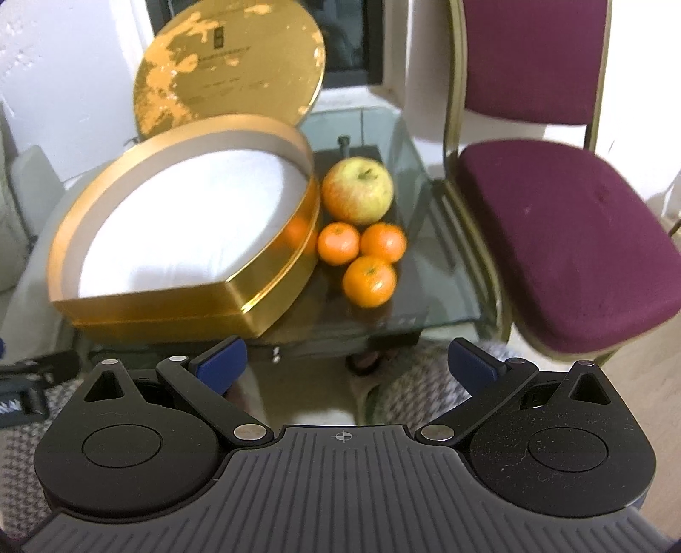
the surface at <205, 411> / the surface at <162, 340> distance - 27 cm.
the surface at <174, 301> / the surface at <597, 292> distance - 45 cm.
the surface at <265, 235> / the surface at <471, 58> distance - 43 cm.
